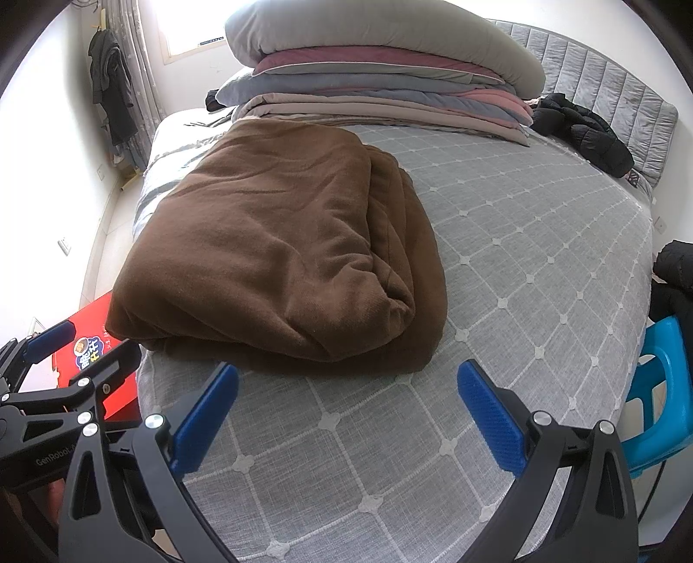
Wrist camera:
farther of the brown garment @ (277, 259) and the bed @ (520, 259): the bed
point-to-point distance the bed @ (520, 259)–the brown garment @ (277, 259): 33.0 centimeters
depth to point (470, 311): 27.3 centimeters
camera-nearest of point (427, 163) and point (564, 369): point (564, 369)
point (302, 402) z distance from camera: 20.7 centimeters
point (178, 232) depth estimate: 20.0 centimeters
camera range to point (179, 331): 18.6 centimeters
